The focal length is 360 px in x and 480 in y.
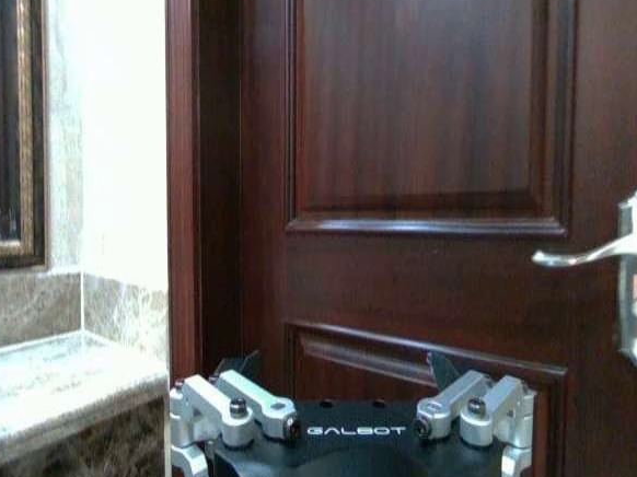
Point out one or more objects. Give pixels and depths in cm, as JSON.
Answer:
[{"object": "door", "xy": [432, 138], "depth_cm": 50.8}]

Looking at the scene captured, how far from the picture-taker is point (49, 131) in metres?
0.83

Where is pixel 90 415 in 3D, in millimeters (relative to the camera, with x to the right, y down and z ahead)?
(-364, 212, 568)

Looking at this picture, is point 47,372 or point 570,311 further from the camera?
point 47,372

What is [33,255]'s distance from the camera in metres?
0.79

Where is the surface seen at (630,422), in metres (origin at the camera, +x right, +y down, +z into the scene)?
(0.350, 0.155, 0.386)

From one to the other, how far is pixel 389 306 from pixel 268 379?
0.917 feet

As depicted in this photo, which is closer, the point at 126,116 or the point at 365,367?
the point at 365,367

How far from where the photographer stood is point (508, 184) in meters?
0.45

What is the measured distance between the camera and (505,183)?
1.495 ft

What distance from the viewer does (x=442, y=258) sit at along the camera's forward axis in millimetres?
503

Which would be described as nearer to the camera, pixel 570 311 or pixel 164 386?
pixel 570 311

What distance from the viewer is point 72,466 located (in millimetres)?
570

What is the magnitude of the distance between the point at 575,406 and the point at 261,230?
1.746 feet

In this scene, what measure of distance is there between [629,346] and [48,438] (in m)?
0.76

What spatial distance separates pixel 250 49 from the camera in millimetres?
706

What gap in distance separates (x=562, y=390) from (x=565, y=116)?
24.9cm

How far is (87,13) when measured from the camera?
0.90 meters
